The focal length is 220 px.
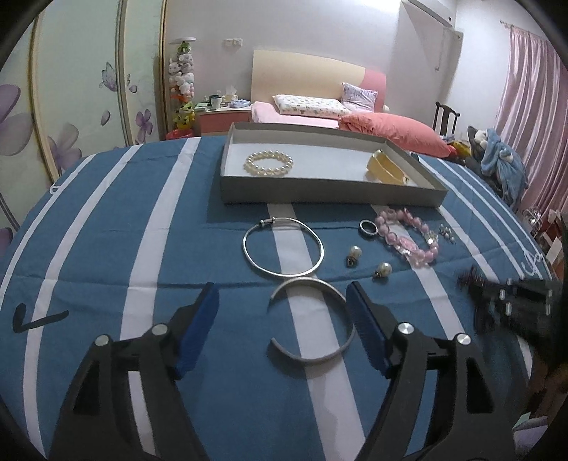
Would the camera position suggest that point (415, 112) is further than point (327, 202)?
Yes

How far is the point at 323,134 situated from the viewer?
0.387m

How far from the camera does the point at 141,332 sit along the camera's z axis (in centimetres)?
12.0

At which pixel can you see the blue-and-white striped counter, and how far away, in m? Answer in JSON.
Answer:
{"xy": [107, 231], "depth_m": 0.183}

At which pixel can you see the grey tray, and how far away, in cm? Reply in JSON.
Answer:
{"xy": [327, 193], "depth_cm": 24.0}

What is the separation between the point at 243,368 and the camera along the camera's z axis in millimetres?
117

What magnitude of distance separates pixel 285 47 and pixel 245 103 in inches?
28.77

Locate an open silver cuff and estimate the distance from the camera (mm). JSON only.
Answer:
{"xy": [312, 321], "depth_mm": 147}

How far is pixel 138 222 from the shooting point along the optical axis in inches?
7.81

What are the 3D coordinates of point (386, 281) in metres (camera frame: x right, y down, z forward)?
(0.092, 0.045, 0.177)

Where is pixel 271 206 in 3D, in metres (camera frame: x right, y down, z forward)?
(-0.013, -0.027, 0.237)

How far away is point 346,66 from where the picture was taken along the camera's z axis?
170.8 centimetres

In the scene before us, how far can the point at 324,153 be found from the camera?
1.189 feet

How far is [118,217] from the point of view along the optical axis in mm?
200

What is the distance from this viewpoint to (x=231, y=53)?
59.36 inches

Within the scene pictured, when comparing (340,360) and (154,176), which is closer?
(340,360)

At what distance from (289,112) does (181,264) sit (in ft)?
5.796

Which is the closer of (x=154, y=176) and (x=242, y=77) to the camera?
(x=154, y=176)

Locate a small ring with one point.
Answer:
(368,227)

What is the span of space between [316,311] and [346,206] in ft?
0.468

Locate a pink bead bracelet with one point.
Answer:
[408, 236]

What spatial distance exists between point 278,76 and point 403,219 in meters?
2.096

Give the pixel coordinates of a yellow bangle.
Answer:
[385,167]
